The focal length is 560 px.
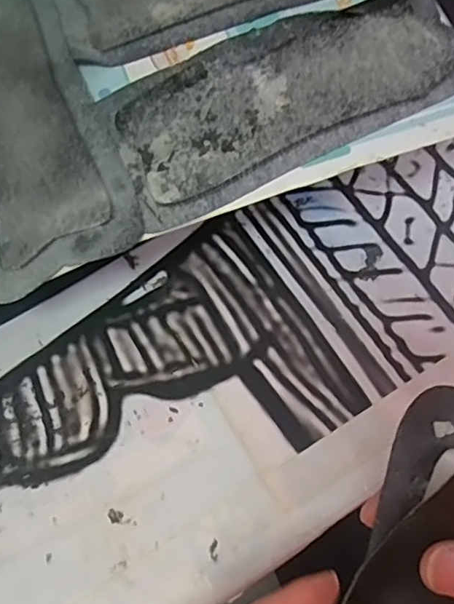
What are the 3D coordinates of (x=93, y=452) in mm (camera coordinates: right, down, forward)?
(-73, 83, 311)

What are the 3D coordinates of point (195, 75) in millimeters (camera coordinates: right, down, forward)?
(-18, -130, 327)

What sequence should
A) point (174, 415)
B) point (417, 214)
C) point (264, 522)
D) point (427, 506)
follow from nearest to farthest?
point (427, 506) → point (264, 522) → point (174, 415) → point (417, 214)

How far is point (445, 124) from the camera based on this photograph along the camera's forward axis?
1.060ft

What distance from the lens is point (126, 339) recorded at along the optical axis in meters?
0.344

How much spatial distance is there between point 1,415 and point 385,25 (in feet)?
1.069

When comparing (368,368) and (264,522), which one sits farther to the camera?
(368,368)

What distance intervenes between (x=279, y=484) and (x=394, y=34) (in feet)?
0.902

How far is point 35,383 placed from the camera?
1.089 ft

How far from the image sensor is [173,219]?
1.022 feet

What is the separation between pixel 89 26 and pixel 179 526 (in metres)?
0.312

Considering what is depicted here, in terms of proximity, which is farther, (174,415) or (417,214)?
(417,214)

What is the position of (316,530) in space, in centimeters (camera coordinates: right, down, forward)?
(4.7, 12.0, 29.1)

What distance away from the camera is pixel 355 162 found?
31.5 cm

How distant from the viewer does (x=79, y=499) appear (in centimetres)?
29.9

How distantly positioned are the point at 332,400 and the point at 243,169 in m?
0.141

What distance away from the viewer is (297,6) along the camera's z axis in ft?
1.194

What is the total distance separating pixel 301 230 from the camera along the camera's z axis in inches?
15.10

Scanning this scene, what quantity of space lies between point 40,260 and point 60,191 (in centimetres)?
4.2

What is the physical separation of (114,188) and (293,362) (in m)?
0.145

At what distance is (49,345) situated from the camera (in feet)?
1.129

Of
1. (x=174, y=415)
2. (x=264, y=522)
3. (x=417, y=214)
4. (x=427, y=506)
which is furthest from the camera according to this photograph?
(x=417, y=214)

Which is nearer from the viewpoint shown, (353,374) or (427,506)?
(427,506)
